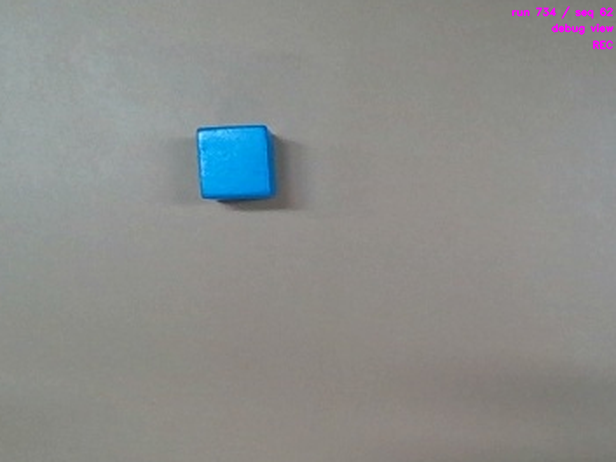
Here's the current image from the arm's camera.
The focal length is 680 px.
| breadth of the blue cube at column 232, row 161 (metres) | 0.054 |
